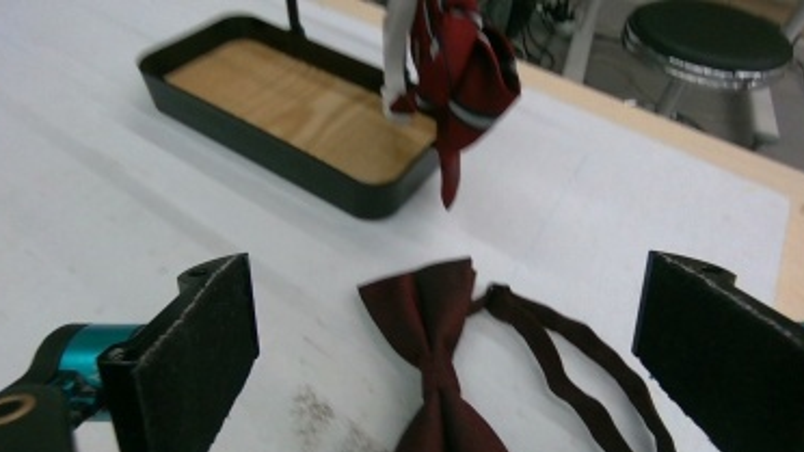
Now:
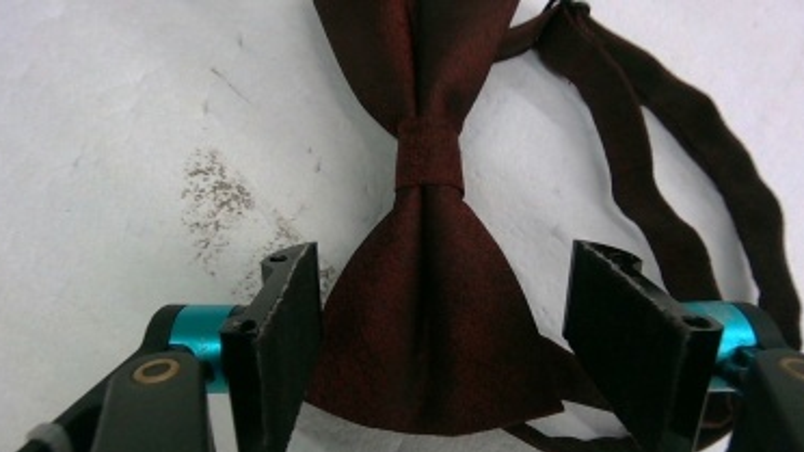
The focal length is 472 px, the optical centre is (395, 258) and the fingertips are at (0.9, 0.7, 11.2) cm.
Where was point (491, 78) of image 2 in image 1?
[465, 327]
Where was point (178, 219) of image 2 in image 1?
[289, 429]
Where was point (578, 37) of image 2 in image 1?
[507, 302]
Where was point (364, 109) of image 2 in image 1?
[396, 352]
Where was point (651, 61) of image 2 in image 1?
[550, 309]
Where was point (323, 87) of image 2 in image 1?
[369, 342]
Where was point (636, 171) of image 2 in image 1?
[556, 371]
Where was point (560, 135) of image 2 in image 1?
[510, 355]
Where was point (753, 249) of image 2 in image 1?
[641, 409]
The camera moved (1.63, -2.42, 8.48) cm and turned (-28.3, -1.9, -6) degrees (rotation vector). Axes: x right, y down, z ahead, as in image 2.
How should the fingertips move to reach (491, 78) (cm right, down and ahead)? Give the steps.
Match in image 1: (465, 327)
Lens distortion: small
Corrected for the turn = (465, 327) rotated by (28.3, 1.9, 6) degrees = (490, 95)
Disparity in y = 95 - 78 = 17 px
Pixels from centre = 95 - 258 = -163 px
Depth = (focal length * move down - pixels from centre * move ahead) / disparity = (472 * (-2.42) - (-163) * 8.48) / 17 = (-1142.24 - (-1382.24)) / 17 = 240 / 17 = 14.1 cm
Right of the camera = (x - centre x) * depth / focal length = (491 - 395) * 14.1 / 472 = 2.9 cm
Down from the camera = (y - centre y) * depth / focal length = (78 - 258) * 14.1 / 472 = -5.4 cm
Offset = (right, down, depth) - fingertips = (2.9, -5.4, 14.1) - (0.9, 0.7, 11.2) = (2.0, -6.1, 2.9) cm
Between the fingers? no
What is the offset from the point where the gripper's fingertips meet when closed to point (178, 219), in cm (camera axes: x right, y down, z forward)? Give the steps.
Match in image 1: (289, 429)
Lens distortion: small
Corrected for the turn = (289, 429) rotated by (28.3, 1.9, 6) degrees = (306, 178)
Disparity in x = 306 - 178 = 128 px
Pixels from centre = 306 - 395 = -89 px
Depth = (focal length * move right - pixels from centre * move ahead) / disparity = (472 * 1.63 - (-89) * 8.48) / 128 = (769.36 - (-754.72)) / 128 = 1524.08 / 128 = 11.9 cm
Right of the camera = (x - centre x) * depth / focal length = (178 - 395) * 11.9 / 472 = -5.5 cm
Down from the camera = (y - centre y) * depth / focal length = (219 - 258) * 11.9 / 472 = -1.0 cm
Offset = (right, down, depth) - fingertips = (-5.5, -1.0, 11.9) - (0.9, 0.7, 11.2) = (-6.4, -1.7, 0.7) cm
Between the fingers? no
